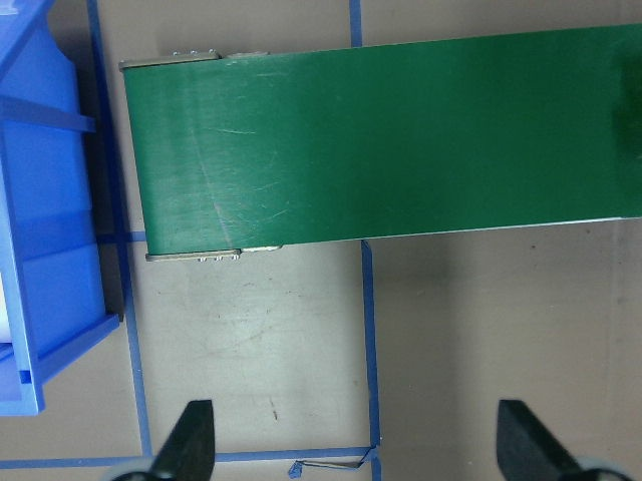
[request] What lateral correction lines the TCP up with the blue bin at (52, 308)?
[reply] 23.2 cm left
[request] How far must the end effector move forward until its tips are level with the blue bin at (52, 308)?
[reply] approximately 21.1 cm
